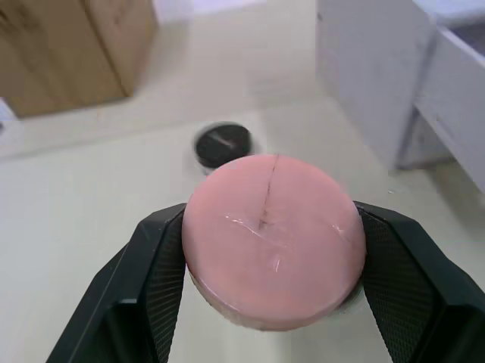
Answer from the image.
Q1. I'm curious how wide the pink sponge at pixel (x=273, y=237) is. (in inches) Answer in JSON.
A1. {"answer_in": 2.0}

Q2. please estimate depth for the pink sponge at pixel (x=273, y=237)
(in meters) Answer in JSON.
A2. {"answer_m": 0.079}

